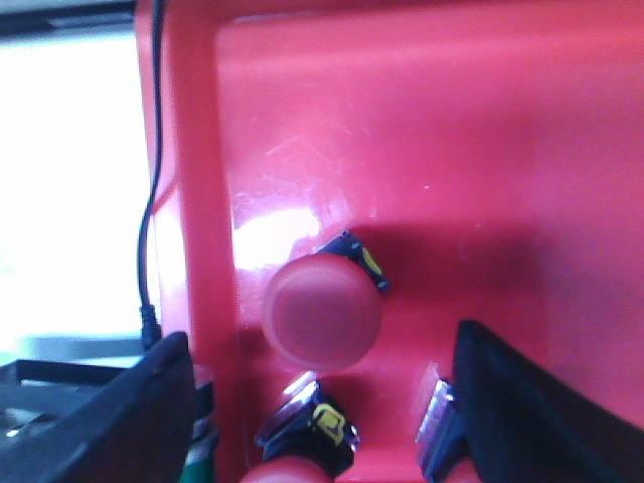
(1) When you look at this picture and think about how far things are from the camera, which would you say is nearer, the surface at 95,429 or the surface at 536,77?
Solution: the surface at 95,429
(2) Say the depth of the surface at 330,190. Give it in centimetres.
Solution: 22.5 cm
(3) Would you say the surface at 292,263 is behind the surface at 253,375, depth-wise, from the camera's view?
Solution: no
